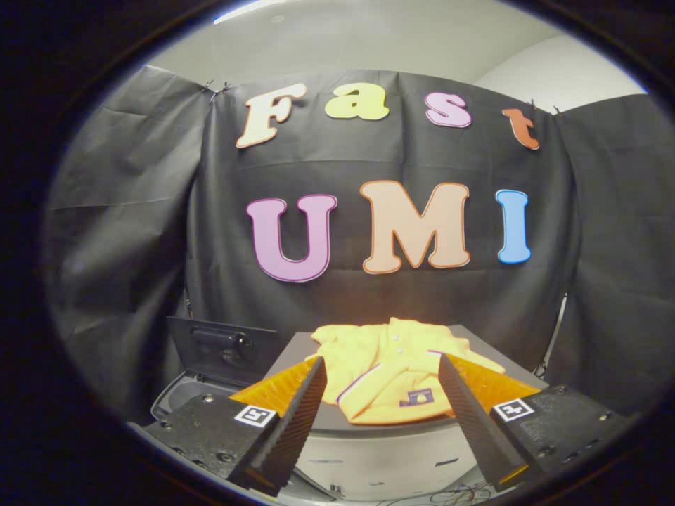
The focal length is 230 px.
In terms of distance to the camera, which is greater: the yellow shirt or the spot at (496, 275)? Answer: The spot at (496, 275) lies farther out.
